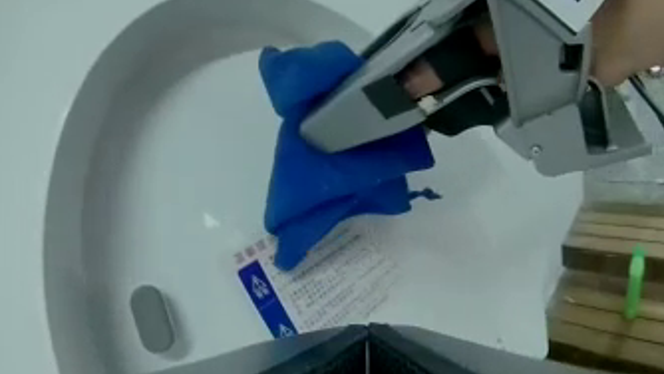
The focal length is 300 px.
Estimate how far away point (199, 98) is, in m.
0.208
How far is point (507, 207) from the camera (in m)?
0.337
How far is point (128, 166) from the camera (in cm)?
16.5
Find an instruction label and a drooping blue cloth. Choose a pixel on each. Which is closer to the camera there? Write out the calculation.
Instruction label: at (344, 279), depth ≈ 24.7 cm
Drooping blue cloth: at (319, 189), depth ≈ 17.2 cm
Depths: 17.2 < 24.7
Answer: drooping blue cloth
